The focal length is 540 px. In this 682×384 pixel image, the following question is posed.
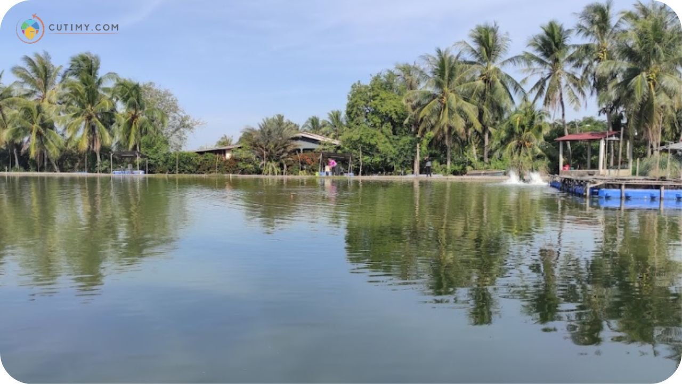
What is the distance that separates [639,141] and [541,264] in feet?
104

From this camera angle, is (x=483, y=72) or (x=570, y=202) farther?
(x=483, y=72)

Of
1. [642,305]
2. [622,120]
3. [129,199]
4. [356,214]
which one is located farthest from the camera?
[622,120]

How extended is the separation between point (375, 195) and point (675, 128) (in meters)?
23.9

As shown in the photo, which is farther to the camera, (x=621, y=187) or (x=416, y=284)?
(x=621, y=187)

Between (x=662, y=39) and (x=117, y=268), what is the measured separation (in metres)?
28.0

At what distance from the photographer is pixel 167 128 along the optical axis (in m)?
53.9

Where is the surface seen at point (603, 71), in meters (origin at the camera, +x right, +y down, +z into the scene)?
(14.06, -6.44, 29.11)

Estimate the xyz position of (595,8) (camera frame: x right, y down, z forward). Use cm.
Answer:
(1626, -1173, 3472)

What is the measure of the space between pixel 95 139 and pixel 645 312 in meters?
45.1

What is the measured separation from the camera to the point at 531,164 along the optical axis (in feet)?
120

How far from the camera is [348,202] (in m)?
19.6

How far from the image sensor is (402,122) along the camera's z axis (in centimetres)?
4316

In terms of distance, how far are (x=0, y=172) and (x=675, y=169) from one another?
165 ft

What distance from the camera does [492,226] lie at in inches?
520

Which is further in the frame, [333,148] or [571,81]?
[333,148]

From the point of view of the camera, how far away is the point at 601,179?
23.0 m

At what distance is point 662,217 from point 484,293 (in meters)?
11.2

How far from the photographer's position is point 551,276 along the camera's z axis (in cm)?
790

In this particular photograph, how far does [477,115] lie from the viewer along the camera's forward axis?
39.5 meters

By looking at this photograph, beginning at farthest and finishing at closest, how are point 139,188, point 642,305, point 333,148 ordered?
point 333,148, point 139,188, point 642,305

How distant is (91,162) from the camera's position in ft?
160

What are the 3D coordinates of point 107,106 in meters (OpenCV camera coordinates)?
(-18.25, -6.69, 42.53)
